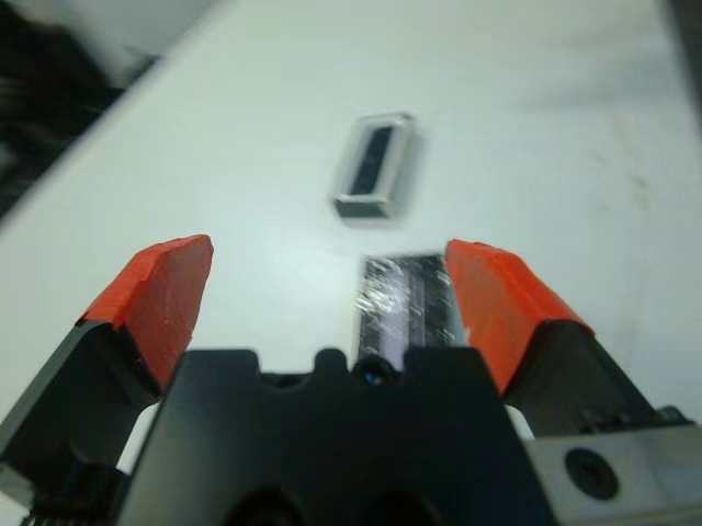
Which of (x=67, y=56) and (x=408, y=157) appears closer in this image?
(x=408, y=157)

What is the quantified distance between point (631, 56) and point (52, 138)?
8.760 ft

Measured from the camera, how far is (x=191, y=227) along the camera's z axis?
1.126ft

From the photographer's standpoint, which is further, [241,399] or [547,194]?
[547,194]

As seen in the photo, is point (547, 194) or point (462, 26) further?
point (462, 26)

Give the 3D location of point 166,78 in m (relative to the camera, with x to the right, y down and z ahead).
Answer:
(-0.302, -0.364, 0.605)

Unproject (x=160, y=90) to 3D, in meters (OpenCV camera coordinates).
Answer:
(-0.299, -0.328, 0.579)

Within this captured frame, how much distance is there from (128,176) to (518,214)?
0.461 m

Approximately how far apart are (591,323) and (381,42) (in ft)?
1.412

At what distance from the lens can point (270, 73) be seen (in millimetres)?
485

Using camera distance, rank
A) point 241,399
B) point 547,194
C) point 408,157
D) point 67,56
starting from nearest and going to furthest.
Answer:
point 241,399 < point 547,194 < point 408,157 < point 67,56

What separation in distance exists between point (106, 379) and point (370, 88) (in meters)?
0.408

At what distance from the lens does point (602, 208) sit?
0.719 feet

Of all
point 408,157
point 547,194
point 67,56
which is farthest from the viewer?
point 67,56

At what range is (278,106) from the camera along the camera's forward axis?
16.79 inches

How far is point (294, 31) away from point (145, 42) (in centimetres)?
267.4

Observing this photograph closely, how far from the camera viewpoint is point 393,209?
269mm

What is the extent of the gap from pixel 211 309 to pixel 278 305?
0.201ft

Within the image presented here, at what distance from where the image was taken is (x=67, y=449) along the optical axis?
0.202 ft

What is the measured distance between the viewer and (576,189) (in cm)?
23.4

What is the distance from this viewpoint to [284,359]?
0.760ft

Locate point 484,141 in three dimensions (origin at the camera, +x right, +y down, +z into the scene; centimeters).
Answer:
(13.3, -11.6, 28.6)

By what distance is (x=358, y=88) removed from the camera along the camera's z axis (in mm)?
393
